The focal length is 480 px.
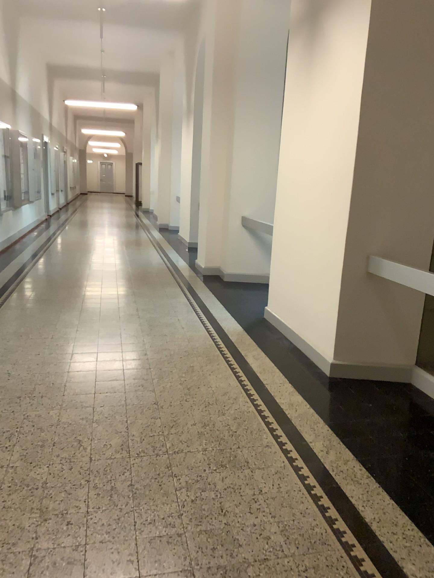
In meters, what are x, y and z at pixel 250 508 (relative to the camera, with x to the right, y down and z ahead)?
(0.15, 1.00, 2.19)

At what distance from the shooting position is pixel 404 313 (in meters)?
3.61

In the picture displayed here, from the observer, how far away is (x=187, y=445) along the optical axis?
2.69m

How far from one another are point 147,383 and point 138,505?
132 cm

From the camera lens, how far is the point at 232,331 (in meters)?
4.66

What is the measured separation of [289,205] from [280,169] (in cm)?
38

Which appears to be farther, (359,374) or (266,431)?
(359,374)

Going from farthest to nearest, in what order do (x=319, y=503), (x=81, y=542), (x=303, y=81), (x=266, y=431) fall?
(x=303, y=81), (x=266, y=431), (x=319, y=503), (x=81, y=542)

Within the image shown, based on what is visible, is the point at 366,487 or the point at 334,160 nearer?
the point at 366,487

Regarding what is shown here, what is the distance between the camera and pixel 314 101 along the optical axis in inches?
160

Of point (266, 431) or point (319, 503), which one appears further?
point (266, 431)

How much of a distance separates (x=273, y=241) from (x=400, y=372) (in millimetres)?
1778

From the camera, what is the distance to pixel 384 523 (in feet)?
6.95

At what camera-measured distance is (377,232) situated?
138 inches

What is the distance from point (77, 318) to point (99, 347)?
0.88 meters

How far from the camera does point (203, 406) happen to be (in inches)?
124

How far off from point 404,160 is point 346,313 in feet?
3.82

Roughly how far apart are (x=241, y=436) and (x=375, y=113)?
2.32 m

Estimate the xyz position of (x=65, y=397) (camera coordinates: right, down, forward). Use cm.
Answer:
(-100, 72, 318)

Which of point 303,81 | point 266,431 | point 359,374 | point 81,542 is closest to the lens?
point 81,542

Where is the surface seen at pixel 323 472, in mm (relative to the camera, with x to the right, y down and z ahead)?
(540, 947, 2482)

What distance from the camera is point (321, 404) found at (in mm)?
3256

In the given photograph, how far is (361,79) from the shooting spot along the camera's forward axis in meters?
3.27
